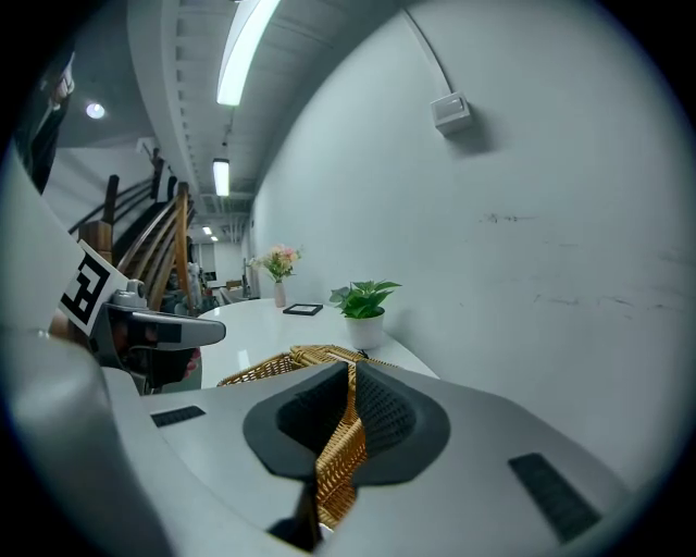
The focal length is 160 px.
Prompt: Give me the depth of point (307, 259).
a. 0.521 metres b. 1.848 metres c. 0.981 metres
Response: c

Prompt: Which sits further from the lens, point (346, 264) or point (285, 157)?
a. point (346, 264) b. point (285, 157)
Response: b

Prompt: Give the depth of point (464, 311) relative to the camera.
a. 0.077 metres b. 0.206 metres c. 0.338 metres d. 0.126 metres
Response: c

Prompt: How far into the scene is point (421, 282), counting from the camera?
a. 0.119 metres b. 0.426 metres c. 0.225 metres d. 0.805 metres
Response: b

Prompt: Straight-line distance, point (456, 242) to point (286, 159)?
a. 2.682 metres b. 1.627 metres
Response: b

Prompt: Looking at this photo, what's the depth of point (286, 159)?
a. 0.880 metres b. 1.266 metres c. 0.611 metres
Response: b

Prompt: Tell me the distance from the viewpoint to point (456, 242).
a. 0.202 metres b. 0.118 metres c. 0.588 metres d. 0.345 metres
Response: d

